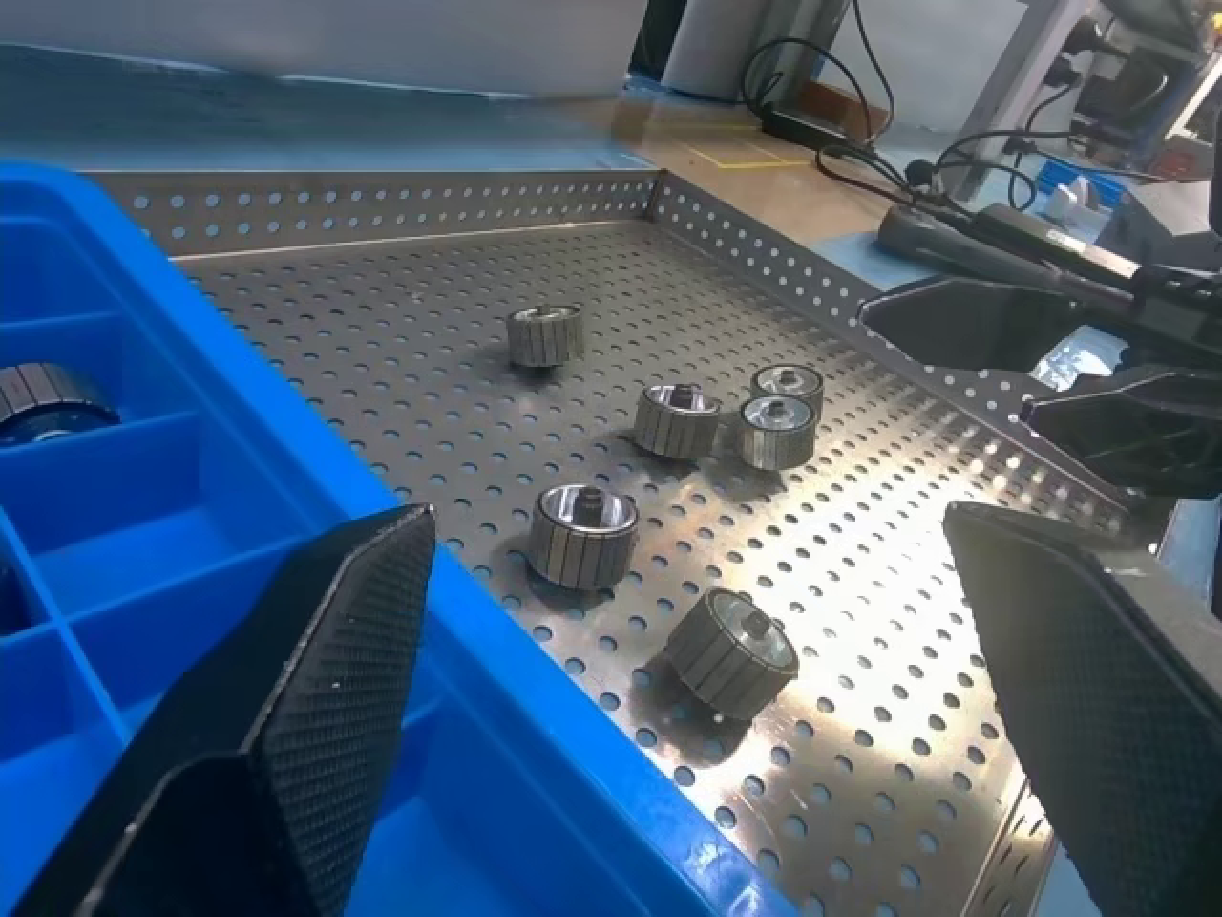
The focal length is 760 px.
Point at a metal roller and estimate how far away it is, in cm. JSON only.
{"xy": [583, 526], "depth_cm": 24.2}
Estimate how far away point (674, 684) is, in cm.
23.2
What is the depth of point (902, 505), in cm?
35.2
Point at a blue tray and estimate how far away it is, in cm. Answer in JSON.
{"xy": [146, 530], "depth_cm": 20.5}
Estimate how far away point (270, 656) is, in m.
0.064
